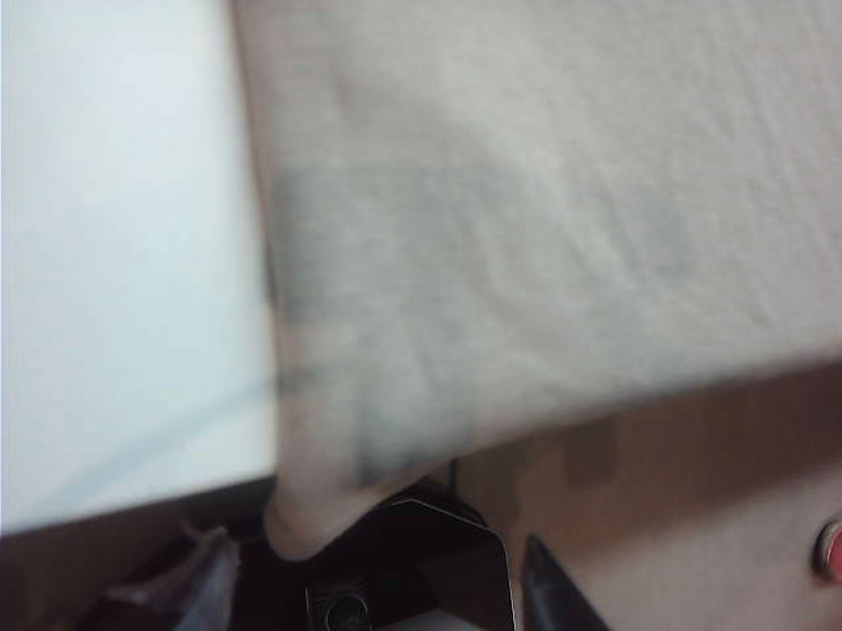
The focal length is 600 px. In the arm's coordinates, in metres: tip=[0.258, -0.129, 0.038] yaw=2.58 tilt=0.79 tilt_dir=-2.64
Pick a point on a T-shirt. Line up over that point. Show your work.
T-shirt: pixel (309, 519)
Where the gripper would land: (337, 534)
Offset right in the image: about -0.005 m
Offset up in the image: about 0.003 m
Image right, in the arm's axes = (cos(yaw), sin(yaw)) = (cos(2.58), sin(2.58)) = (-0.846, 0.533)
Image up, in the arm's axes = (-sin(yaw), cos(yaw)) = (-0.533, -0.846)
Move = offset right * image right + offset up * image up = -0.005 * (-0.846, 0.533) + 0.003 * (-0.533, -0.846) = (0.003, -0.005) m
Target = tip + move = (0.258, -0.129) + (0.003, -0.005) = (0.261, -0.134) m
Length of the move = sqrt(0.003^2 + (-0.005)^2) = 0.006 m
Lined up before moving (within 0.02 m)? 0.006 < 0.02, so yes
